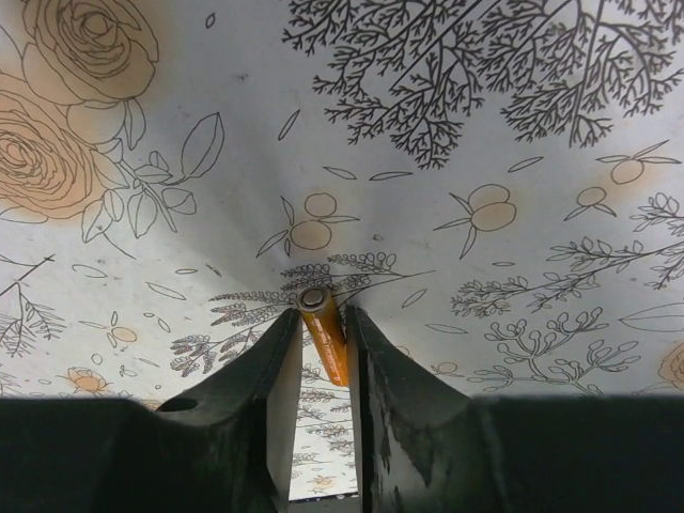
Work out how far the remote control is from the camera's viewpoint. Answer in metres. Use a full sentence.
I don't see any remote control in this image.
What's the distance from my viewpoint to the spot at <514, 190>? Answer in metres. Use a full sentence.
The camera sees the spot at <514, 190> at a depth of 0.113 m.
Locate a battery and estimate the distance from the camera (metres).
<327, 333>, 0.147 m
